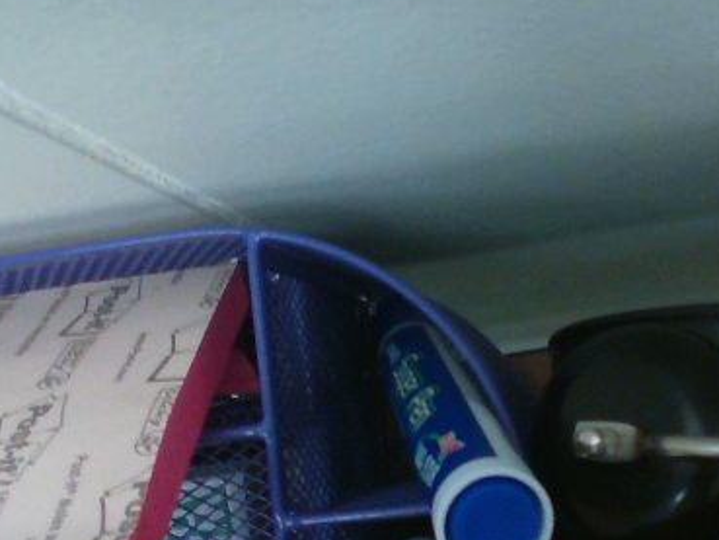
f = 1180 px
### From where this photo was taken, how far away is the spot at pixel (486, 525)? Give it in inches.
6

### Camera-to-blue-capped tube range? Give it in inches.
7

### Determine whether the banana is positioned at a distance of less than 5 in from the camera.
Not visible

